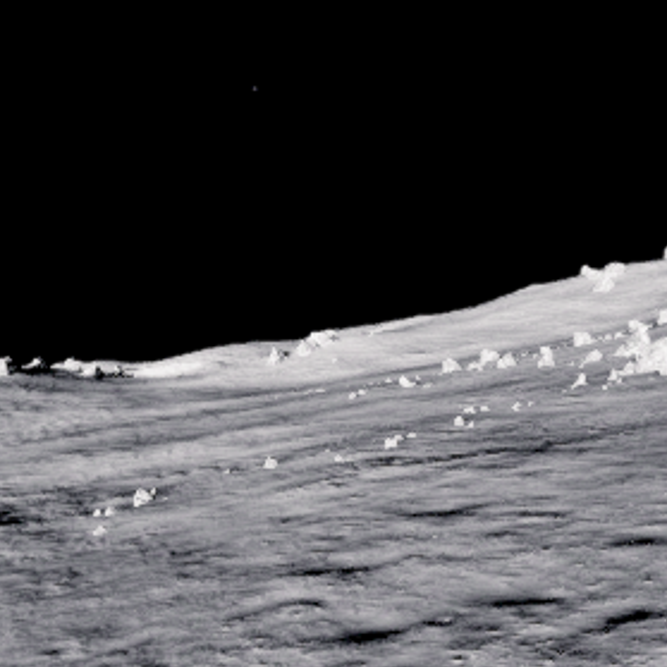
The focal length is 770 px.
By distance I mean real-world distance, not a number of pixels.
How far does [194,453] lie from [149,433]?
14159 mm

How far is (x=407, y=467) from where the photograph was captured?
19558 mm

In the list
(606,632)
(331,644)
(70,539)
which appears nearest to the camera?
(606,632)

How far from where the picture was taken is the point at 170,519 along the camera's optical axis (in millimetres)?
18996

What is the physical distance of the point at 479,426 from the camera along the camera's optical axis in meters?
25.2

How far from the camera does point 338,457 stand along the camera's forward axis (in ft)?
76.1

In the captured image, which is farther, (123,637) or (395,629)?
(123,637)

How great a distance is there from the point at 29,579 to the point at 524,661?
446 inches

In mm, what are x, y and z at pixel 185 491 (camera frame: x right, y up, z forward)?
(-4593, -4996, 23409)

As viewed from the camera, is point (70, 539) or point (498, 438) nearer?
point (70, 539)

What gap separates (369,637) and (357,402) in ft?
123

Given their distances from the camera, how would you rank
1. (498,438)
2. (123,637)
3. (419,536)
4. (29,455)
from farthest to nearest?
(29,455), (498,438), (419,536), (123,637)

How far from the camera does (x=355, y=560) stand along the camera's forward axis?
11.5 meters

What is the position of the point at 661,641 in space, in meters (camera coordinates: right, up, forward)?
(2.92, -2.78, 6.72)

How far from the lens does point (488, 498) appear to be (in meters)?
14.1

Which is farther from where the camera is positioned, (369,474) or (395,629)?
(369,474)

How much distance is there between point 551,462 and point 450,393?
2500cm

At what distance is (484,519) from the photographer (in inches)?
491

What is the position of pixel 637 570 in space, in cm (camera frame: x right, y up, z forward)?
(348, -276, 870)

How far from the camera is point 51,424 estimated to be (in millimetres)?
66480

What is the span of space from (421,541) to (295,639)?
3787 millimetres

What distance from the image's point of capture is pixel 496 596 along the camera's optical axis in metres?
8.69

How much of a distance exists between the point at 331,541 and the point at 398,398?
3140cm
